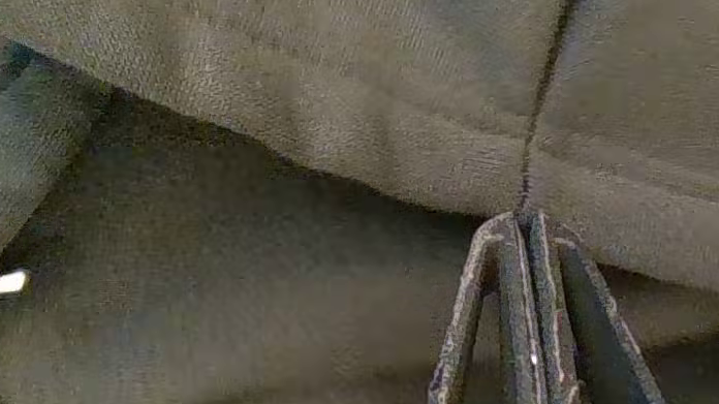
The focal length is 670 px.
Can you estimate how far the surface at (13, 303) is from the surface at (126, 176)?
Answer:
3.5 centimeters
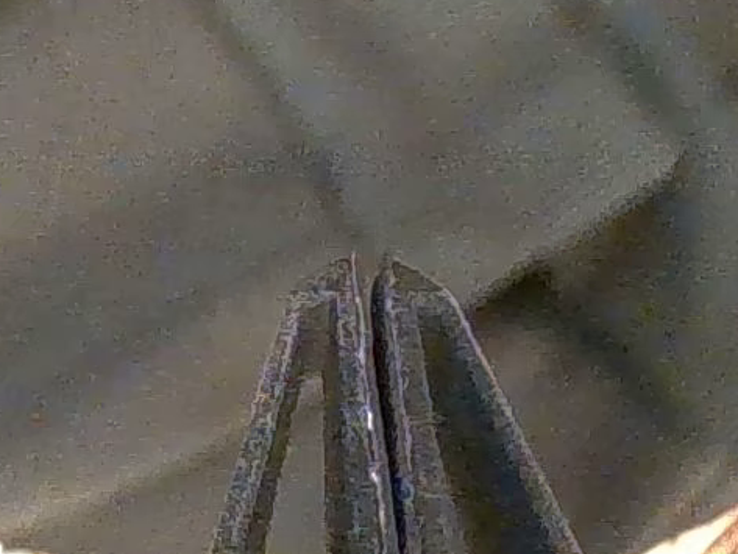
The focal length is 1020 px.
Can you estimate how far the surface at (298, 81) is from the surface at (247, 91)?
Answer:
1.2 centimeters
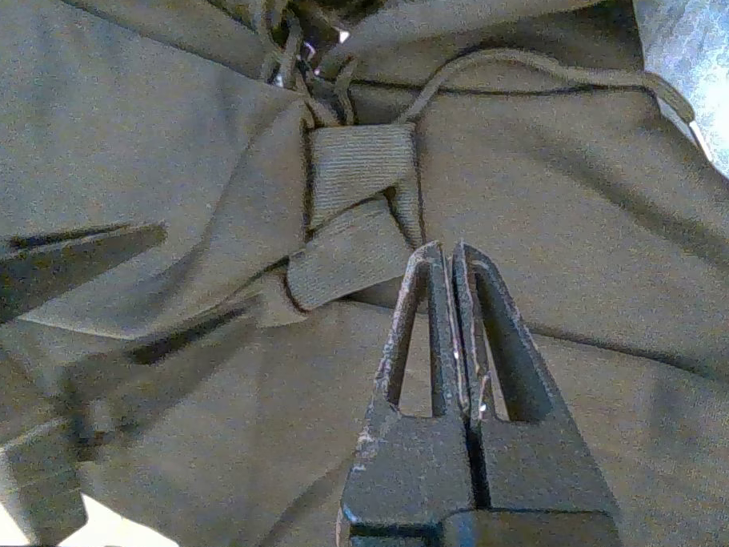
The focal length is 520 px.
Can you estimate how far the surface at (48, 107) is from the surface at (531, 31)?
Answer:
24.3 centimeters
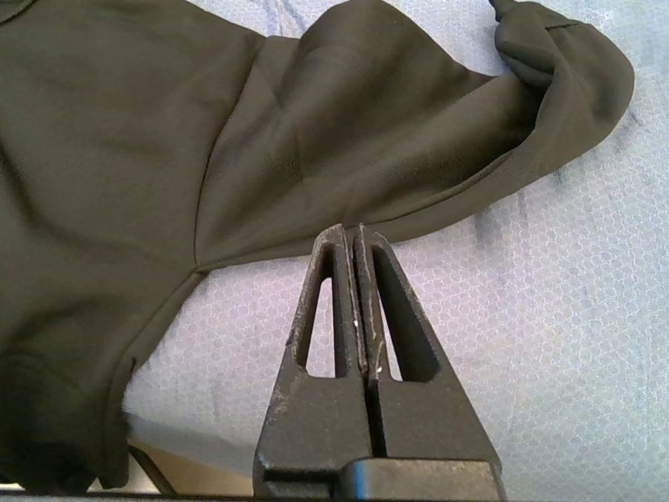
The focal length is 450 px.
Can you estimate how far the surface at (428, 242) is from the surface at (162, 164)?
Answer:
21.3 centimeters
